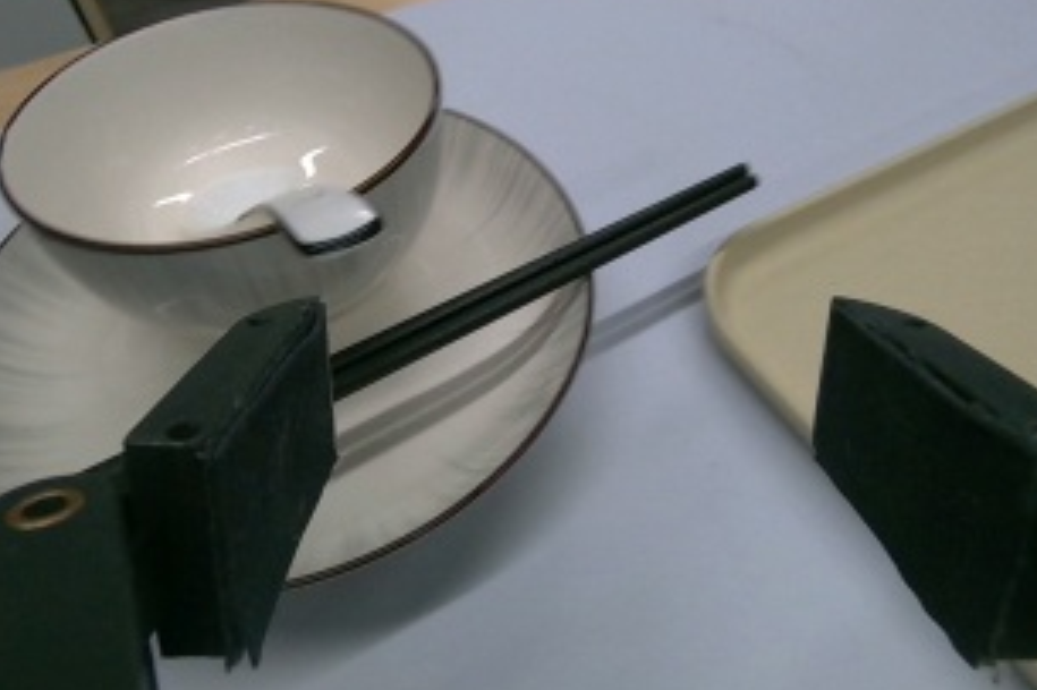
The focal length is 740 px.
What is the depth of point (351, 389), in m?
0.18
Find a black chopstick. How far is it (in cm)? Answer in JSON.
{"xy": [443, 324], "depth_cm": 19.2}
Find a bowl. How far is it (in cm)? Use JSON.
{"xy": [253, 103], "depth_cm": 24.2}
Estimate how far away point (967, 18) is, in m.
0.34
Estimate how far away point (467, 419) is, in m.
0.21
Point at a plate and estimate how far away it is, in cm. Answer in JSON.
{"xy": [59, 368], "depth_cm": 22.0}
